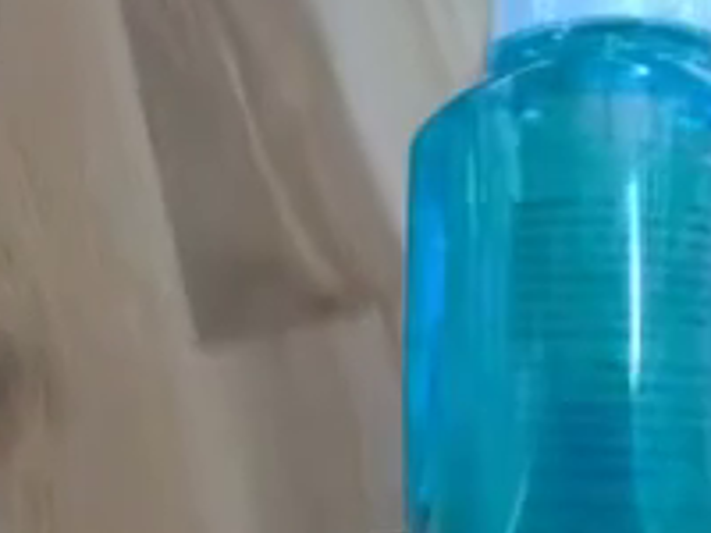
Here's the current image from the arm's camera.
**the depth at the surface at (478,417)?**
9.5 cm

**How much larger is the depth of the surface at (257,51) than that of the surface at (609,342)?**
12.6 cm

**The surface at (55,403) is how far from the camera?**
19.7 cm

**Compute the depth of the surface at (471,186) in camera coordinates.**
9.9 cm

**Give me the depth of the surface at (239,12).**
22.1 cm

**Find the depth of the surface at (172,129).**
21.3 cm

